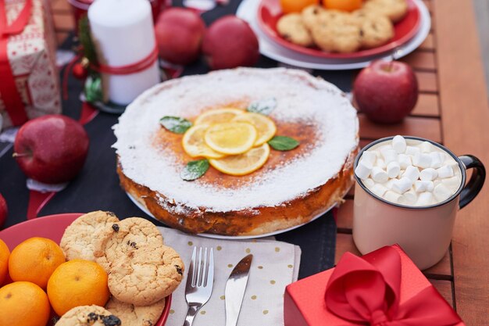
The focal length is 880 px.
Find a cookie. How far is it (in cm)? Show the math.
Position in the image: (138, 262)
Edges: (108, 227), (166, 295)
Size in the image = √((166 − 108)² + (295 − 227)²) = 89 px
Real size ≈ 7.7 cm
Distance from the camera = focal length × real size / size in the image = 880 × 7.7 / 89 = 76.1 cm
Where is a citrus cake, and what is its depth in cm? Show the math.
Position in the image: (237, 150)
Edges: (118, 157), (357, 143)
Size in the image = √((357 − 118)² + (157 − 143)²) = 239 px
Real size ≈ 24.7 cm
Distance from the camera = focal length × real size / size in the image = 880 × 24.7 / 239 = 90.9 cm
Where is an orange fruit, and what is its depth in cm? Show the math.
Position in the image: (77, 285)
Edges: (48, 294), (107, 277)
Size in the image = √((107 − 48)² + (294 − 277)²) = 61 px
Real size ≈ 5.1 cm
Distance from the camera = focal length × real size / size in the image = 880 × 5.1 / 61 = 73.6 cm
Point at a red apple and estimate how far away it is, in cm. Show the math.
Position in the image: (51, 148)
Edges: (13, 154), (87, 144)
Size in the image = √((87 − 13)² + (154 − 144)²) = 75 px
Real size ≈ 7.8 cm
Distance from the camera = focal length × real size / size in the image = 880 × 7.8 / 75 = 91.5 cm
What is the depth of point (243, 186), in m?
0.863
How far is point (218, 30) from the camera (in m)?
1.076
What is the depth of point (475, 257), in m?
0.836
